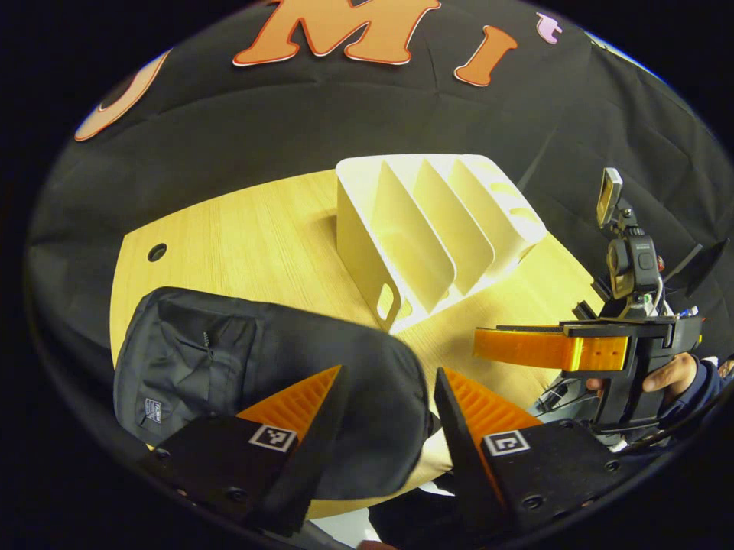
Find a wooden table. Give the pixel, then the depth in mm. Answer "can't see it" if you can't see it. (263, 237), 465 mm
How far back from the lens is pixel (579, 215)? Measure in mm. Digits only. 822
What's the distance from my viewpoint to the white bookshelf seen at (423, 229)? Measure in mm. Digits only. Answer "can't see it" if you can't see it. 319
Locate a black schoolbag and estimate the distance from the camera (mm). Answer "can't see it" if you can't see it. (248, 367), 275 mm
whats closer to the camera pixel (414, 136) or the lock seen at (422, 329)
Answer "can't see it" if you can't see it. can't see it
